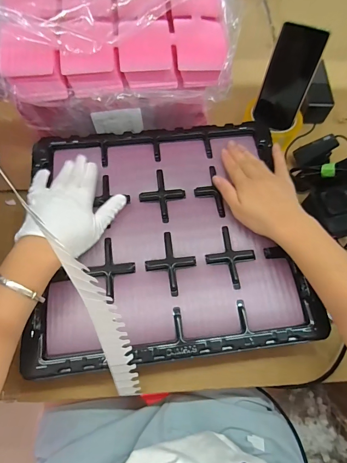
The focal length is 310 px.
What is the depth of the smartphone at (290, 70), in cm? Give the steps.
Edges: (308, 26), (270, 129)
True size across the view ≈ 19.2 cm
Size in pixels = sqrt((308 - 270)^2 + (129 - 26)^2) = 110 px
Distance from the camera = focal length * true size / size in pixels = 310 * 19.2 / 110 = 54.1 cm
